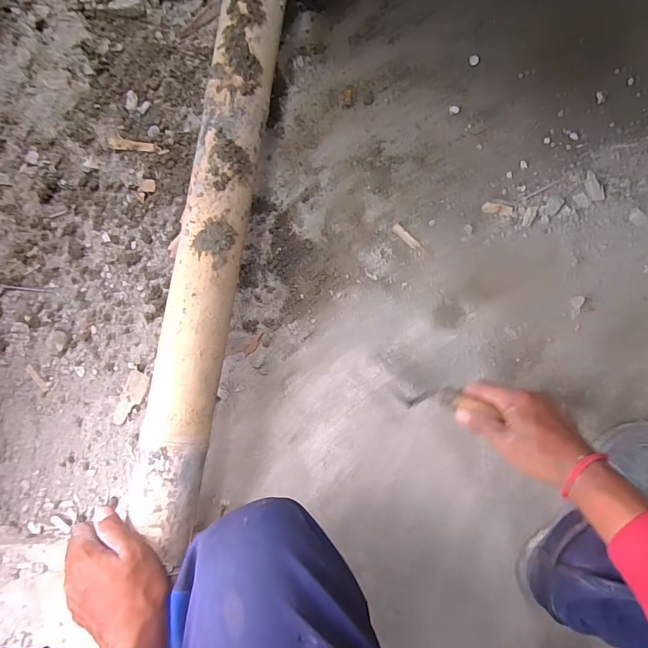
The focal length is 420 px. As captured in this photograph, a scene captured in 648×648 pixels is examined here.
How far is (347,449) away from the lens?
56.7 centimetres

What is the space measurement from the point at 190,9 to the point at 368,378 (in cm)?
56.0

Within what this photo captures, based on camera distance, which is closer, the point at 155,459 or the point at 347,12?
the point at 155,459

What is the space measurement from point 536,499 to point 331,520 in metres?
0.27

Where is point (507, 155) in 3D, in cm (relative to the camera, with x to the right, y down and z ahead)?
(25.9, -23.8, 59.3)

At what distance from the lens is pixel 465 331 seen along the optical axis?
0.58 meters

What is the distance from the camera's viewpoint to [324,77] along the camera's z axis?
59.0 cm

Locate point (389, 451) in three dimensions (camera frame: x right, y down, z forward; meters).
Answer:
(0.088, 0.172, 0.567)

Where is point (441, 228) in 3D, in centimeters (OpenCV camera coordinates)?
(16.3, -13.3, 58.4)

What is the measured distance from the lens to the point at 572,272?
581 millimetres

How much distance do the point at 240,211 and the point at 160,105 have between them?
236mm

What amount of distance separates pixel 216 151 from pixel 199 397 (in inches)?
10.51

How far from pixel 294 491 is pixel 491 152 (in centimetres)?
54.2

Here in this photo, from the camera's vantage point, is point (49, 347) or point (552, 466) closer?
point (552, 466)

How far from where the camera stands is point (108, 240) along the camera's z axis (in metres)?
0.56

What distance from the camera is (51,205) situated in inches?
21.93

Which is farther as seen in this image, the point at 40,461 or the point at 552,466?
the point at 40,461

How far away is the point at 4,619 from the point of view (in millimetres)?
498

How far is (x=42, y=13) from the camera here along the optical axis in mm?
533

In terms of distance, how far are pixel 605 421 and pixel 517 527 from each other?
0.618 ft

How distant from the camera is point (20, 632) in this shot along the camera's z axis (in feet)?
1.64
